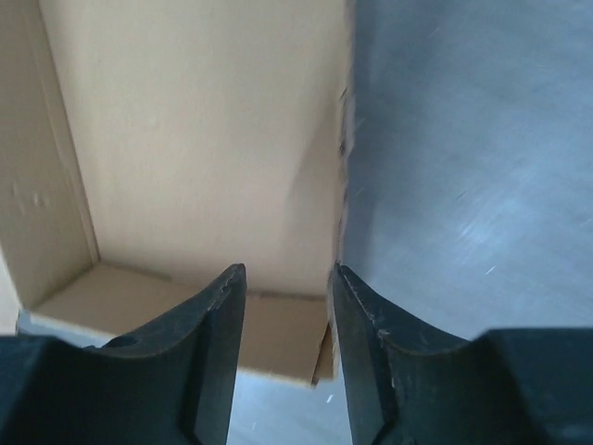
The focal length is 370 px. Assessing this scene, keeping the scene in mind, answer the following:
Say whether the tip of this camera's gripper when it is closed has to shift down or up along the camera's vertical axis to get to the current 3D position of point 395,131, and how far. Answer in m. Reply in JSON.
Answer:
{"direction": "up", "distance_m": 0.064}

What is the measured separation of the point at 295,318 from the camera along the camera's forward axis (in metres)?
0.219

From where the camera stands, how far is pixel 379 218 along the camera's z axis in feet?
0.643

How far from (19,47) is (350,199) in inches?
8.06

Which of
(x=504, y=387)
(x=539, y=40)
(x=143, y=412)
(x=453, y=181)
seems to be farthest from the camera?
(x=453, y=181)

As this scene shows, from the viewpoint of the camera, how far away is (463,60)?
158 mm

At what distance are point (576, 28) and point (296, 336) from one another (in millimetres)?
191

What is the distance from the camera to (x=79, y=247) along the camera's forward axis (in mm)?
257

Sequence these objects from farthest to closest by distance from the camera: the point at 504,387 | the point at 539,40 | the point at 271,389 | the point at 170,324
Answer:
the point at 271,389 → the point at 539,40 → the point at 170,324 → the point at 504,387

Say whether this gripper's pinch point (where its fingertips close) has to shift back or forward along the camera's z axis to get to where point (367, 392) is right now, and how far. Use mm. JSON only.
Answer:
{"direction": "back", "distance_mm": 67}

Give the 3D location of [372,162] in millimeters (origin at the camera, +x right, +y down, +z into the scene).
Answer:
(42, -33, 186)

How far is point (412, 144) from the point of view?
0.177 metres

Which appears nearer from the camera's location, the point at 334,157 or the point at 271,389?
the point at 334,157

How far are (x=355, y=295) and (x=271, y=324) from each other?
4.77 inches

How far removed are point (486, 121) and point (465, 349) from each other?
0.506 feet

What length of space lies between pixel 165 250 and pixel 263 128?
11.0 cm

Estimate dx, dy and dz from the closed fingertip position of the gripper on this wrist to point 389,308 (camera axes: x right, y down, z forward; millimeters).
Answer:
(28, 3, -55)

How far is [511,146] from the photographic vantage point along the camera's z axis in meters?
0.165

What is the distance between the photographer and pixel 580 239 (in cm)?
17.1

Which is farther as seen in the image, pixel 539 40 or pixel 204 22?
pixel 204 22

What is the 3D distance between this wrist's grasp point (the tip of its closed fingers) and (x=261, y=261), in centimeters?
7.8

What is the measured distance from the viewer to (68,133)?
0.233 meters

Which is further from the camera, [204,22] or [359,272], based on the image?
[359,272]

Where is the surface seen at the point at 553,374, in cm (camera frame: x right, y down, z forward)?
(2.3, 1.3, 3.2)

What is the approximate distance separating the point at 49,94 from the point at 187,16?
10.5cm

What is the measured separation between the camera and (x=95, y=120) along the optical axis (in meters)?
0.224

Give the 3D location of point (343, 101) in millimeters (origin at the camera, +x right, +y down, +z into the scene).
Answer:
(25, -61, 178)
